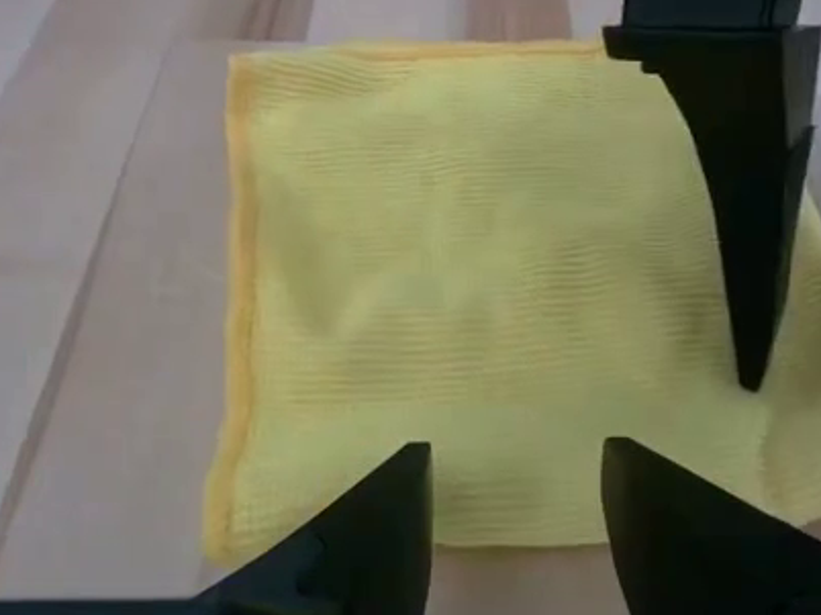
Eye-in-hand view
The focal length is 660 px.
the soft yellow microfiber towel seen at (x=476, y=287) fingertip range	0.061 m
